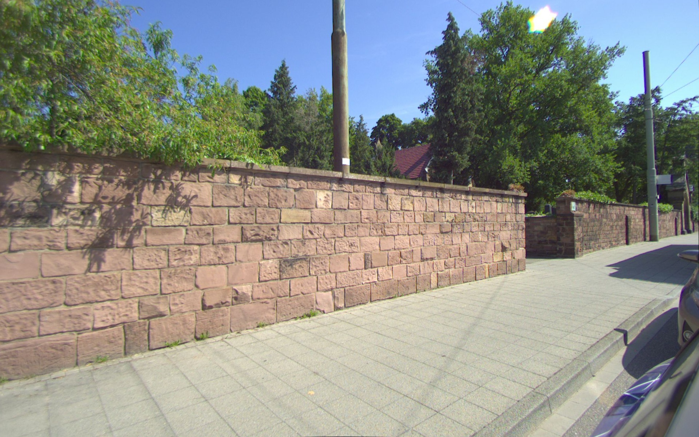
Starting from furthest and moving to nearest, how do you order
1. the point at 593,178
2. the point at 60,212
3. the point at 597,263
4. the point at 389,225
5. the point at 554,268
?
the point at 593,178
the point at 597,263
the point at 554,268
the point at 389,225
the point at 60,212

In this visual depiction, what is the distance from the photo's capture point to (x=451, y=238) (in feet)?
23.5

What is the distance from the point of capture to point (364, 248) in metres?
5.61

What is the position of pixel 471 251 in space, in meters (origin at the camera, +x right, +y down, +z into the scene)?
(2.66, 0.76, 7.60)

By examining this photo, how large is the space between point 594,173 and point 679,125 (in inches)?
445

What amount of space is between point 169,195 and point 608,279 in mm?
8982

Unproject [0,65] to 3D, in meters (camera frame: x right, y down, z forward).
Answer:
(-2.57, -1.07, 2.69)

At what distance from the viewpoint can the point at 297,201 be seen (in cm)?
483

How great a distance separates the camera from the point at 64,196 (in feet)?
10.6

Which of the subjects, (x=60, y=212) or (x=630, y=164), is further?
(x=630, y=164)

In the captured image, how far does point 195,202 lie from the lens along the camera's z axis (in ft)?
12.9

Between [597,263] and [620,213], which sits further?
[620,213]

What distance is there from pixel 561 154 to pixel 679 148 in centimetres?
1128

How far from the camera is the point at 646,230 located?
1993 cm

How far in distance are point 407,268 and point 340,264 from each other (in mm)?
1503

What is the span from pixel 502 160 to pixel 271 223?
24300 mm

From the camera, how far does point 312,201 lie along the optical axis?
197 inches

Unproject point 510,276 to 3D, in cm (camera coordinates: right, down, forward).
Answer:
(378, 136, 825)

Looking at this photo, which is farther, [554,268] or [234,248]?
[554,268]

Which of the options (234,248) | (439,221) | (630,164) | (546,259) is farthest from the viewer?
(630,164)

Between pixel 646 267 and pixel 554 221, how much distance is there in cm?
344

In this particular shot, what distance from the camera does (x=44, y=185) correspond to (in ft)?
10.3

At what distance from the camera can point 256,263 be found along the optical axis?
4.42 meters
